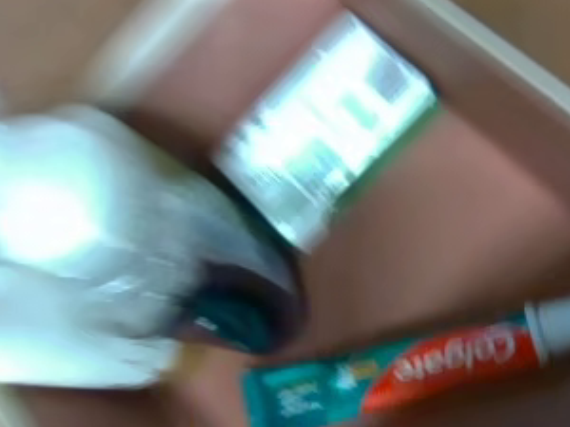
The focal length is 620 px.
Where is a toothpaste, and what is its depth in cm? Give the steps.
Location: (310, 395)
Edge pixels: (413, 337), (428, 396)
Apparent size = √((428 - 413)² + (396 - 337)²) = 61 px
Actual size ≈ 2.3 cm
Depth = focal length × actual size / apparent size = 620 × 2.3 / 61 = 23.4 cm
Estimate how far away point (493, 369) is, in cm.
23.1
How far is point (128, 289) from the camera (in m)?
0.180
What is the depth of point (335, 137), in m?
0.251
